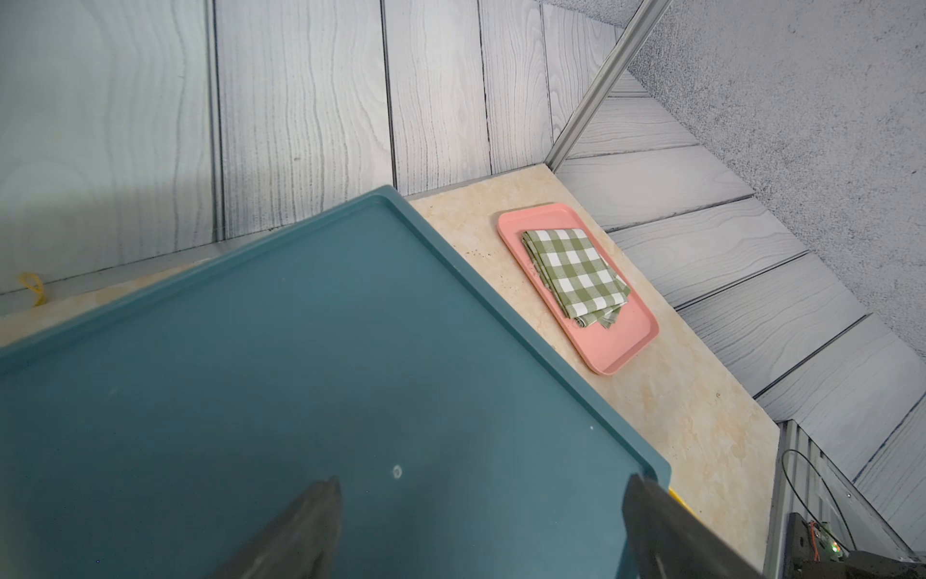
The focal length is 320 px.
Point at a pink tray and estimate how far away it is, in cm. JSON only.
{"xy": [609, 346], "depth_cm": 52.2}
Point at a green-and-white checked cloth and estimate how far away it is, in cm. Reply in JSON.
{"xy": [590, 290], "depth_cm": 54.9}
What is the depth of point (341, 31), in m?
0.31
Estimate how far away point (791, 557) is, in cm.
45.3
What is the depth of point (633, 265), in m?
0.68
